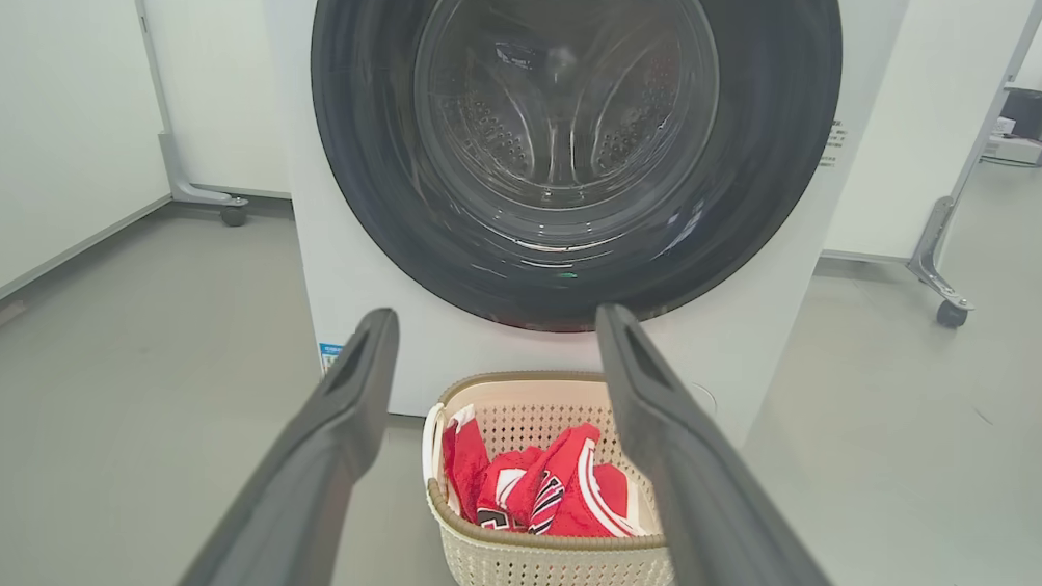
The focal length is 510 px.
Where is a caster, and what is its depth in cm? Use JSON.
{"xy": [952, 316], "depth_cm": 100.3}
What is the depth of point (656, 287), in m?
0.55
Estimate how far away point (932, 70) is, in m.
1.00
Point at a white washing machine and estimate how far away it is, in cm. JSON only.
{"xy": [583, 43], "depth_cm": 52.7}
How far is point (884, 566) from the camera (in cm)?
55.1
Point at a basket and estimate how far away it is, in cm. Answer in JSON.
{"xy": [513, 567], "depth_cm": 48.1}
